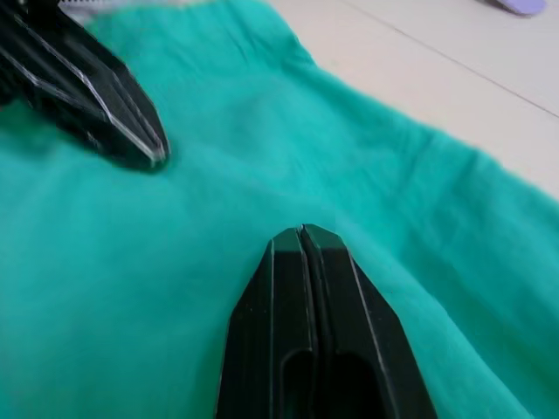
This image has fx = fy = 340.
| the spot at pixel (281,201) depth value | 10.9 cm |
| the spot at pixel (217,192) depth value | 11.2 cm |
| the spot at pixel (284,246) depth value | 7.7 cm |
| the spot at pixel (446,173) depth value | 12.4 cm |
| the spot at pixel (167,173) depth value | 12.0 cm |
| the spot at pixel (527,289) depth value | 9.1 cm |
